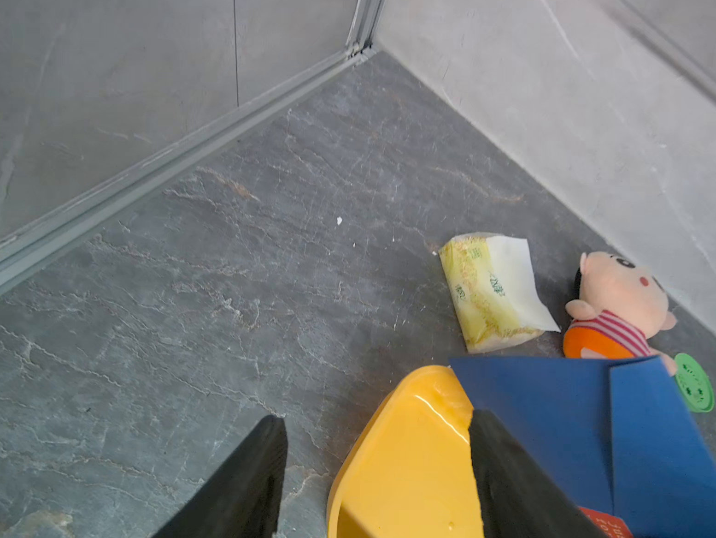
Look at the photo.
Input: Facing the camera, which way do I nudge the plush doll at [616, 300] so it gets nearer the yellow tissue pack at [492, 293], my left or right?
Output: right
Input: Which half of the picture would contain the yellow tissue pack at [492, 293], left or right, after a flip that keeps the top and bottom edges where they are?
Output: left
